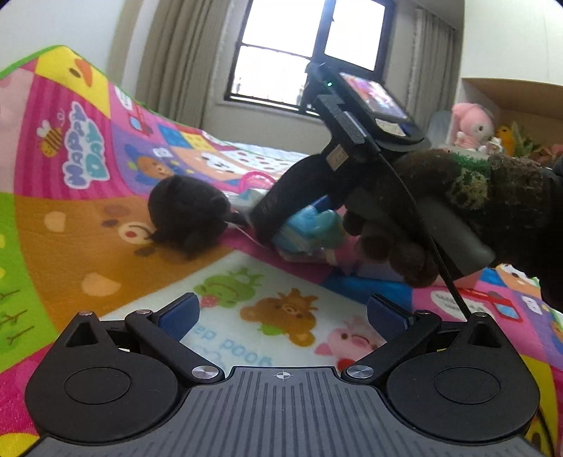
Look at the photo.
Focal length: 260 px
The camera is separated from the cartoon-print play mat at <116, 253> by 21.0 cm.
The camera is separated from the packet at <305, 228> by 24.3 cm.
The camera is separated from the pink plush at <472, 122> by 127.7 cm.
The camera is separated from the spot at pixel <353, 359> by 15.8 cm.
